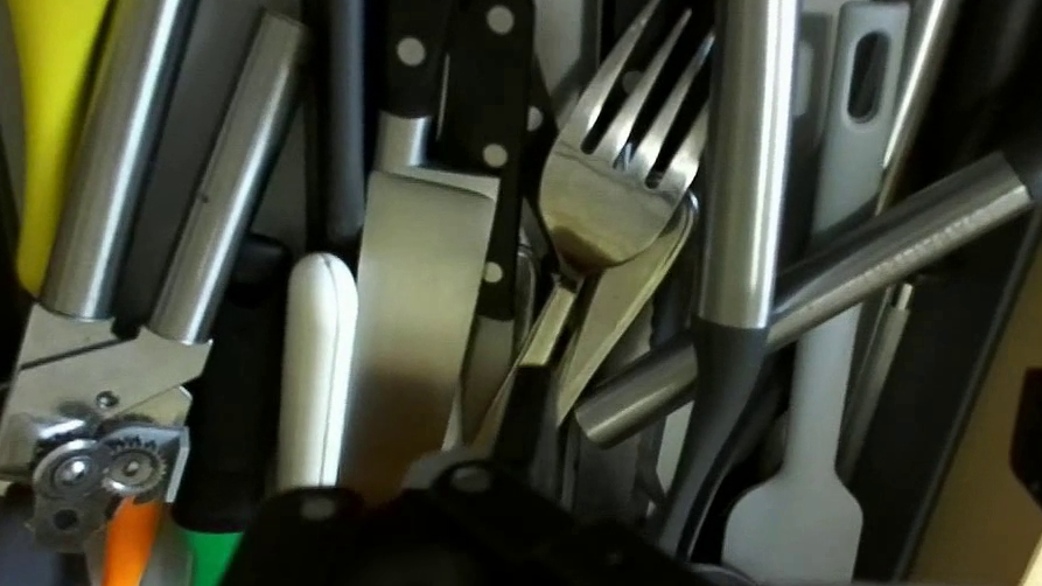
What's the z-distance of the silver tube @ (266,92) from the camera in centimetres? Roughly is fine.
24 cm
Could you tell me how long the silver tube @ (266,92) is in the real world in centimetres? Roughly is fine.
10 cm
